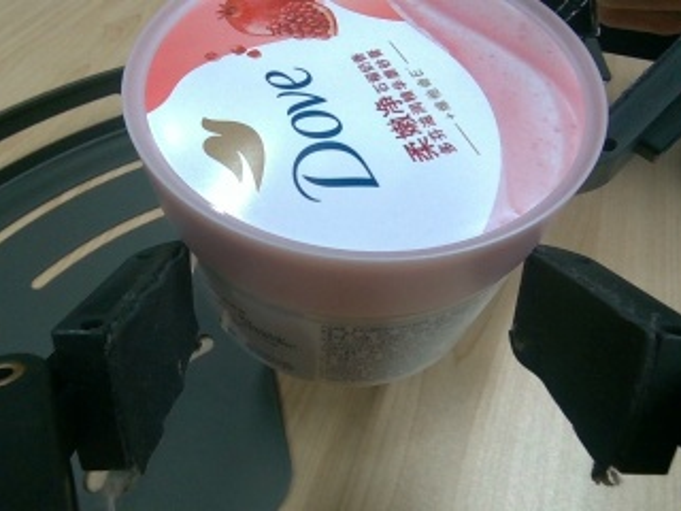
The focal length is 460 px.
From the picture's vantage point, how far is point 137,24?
33.7cm

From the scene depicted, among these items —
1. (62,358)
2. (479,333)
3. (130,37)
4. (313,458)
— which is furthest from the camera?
(130,37)

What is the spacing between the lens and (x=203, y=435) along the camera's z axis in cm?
17.0

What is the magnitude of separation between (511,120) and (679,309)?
0.573ft

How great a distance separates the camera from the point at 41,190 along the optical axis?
0.237 m

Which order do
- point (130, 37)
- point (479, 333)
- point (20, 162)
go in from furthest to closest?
point (130, 37), point (20, 162), point (479, 333)

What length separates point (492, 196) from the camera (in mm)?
70

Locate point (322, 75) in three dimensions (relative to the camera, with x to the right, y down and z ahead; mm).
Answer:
(-3, -32, 82)

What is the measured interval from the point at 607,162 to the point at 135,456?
0.112 meters

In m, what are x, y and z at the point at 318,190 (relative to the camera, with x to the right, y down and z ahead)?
(-0.003, -0.010, 0.069)

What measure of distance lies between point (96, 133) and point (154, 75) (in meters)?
0.209

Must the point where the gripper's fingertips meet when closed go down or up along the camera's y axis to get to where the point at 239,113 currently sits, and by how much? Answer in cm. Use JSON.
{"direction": "up", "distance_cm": 3.1}

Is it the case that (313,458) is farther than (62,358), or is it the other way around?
(313,458)

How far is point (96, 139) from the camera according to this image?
256 mm

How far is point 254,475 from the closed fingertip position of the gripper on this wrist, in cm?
9.2

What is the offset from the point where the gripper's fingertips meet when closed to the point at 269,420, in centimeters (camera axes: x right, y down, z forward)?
(-3.0, 5.5, 5.9)

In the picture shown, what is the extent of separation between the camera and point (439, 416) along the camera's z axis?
17.7 cm

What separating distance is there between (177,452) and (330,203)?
139 millimetres

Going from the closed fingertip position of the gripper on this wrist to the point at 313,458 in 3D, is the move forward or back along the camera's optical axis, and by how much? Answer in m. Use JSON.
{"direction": "forward", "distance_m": 0.053}

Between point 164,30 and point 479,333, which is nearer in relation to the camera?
point 164,30

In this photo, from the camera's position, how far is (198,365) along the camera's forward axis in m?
0.185

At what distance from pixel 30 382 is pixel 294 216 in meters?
0.042

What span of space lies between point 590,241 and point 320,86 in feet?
0.616

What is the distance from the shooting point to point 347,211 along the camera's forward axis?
6.7 centimetres

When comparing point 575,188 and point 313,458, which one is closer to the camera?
point 575,188

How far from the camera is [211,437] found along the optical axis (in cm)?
16.9

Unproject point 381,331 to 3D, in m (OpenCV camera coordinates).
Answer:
(0.007, 0.013, 0.080)
